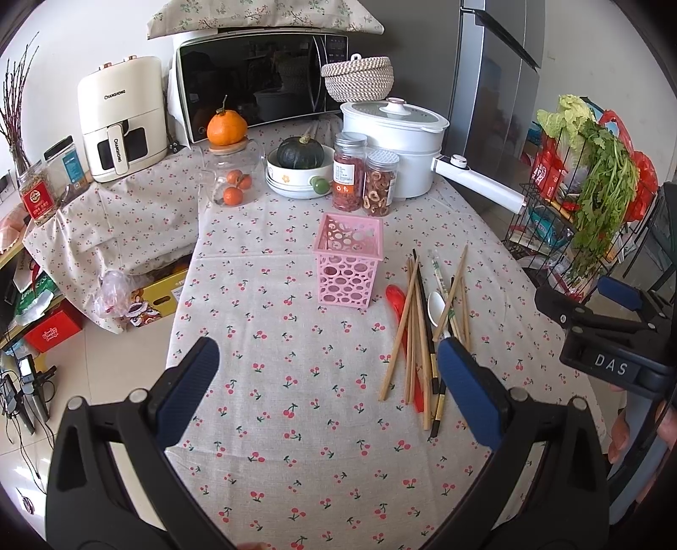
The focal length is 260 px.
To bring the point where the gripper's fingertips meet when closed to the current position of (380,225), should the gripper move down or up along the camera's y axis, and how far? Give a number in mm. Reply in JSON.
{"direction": "up", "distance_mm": 84}

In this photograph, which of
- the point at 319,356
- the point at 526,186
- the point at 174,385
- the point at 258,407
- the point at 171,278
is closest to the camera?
the point at 174,385

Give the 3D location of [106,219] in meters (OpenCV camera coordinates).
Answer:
(-0.532, -0.112, 0.454)

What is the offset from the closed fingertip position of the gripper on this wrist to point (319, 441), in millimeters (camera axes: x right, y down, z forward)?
(-8, 144, 91)

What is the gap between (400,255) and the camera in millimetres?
419

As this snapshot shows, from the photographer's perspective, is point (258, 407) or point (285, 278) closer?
point (258, 407)

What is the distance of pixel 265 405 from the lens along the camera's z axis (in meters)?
0.249

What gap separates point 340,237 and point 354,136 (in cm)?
20.6

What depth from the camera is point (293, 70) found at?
1.684 feet

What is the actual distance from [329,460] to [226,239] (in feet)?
1.245

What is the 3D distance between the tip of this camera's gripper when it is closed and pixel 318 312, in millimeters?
213

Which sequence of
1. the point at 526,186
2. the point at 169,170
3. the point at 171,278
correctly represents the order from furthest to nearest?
the point at 171,278 → the point at 169,170 → the point at 526,186

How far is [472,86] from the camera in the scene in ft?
1.562

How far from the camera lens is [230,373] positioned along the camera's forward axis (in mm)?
274

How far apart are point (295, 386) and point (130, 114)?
63.6cm

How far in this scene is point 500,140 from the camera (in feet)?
2.428

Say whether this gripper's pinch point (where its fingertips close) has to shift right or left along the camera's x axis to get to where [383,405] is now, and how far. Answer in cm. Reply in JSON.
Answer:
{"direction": "right", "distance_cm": 6.2}

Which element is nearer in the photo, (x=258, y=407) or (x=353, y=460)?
(x=353, y=460)

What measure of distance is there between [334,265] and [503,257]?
0.352 m

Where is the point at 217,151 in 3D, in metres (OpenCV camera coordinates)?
(-0.211, -0.222, 0.437)

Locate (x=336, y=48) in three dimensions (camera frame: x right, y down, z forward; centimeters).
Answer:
(2.6, -58.1, 51.3)

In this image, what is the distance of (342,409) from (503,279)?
1.132 feet

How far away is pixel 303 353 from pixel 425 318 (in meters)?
0.166

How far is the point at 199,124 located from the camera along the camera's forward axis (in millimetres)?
470

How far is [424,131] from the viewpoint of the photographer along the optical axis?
0.407 metres

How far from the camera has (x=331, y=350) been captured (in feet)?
0.991
